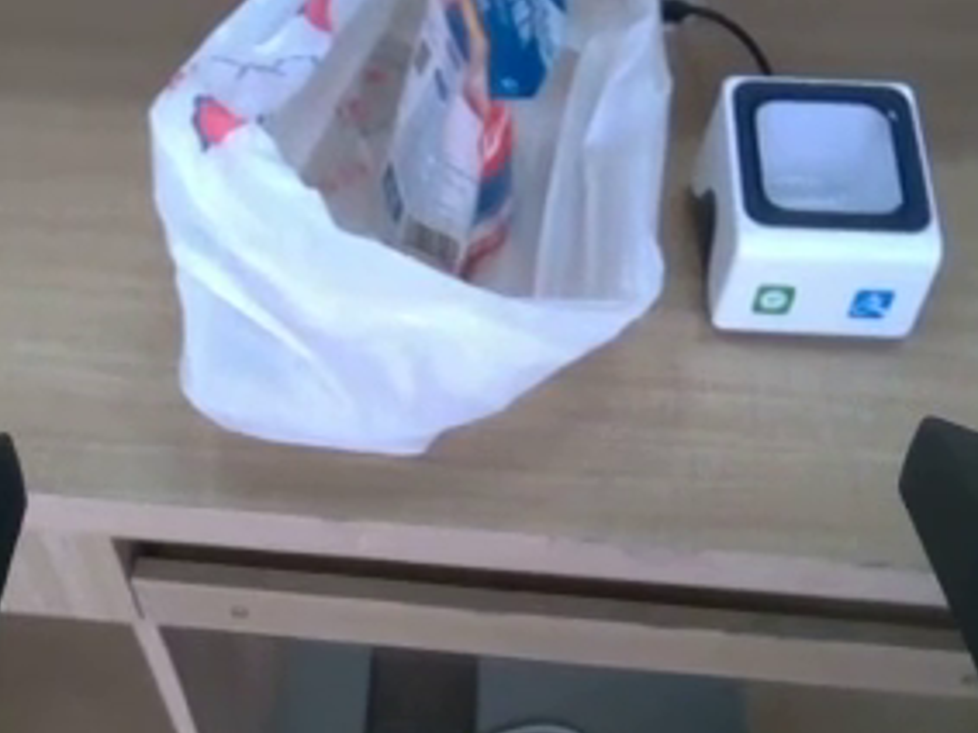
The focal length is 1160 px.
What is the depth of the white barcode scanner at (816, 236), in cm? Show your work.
True span ≈ 11.8 cm
Opposite edges: (813, 332), (822, 80)
Span in pixels = √((822 − 813)² + (332 − 80)²) = 252 px
Depth = focal length × true span ÷ span in pixels = 1160 × 11.8 ÷ 252 = 54.3 cm
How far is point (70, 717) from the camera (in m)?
1.040
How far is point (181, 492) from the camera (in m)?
0.482
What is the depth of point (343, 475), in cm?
48.7
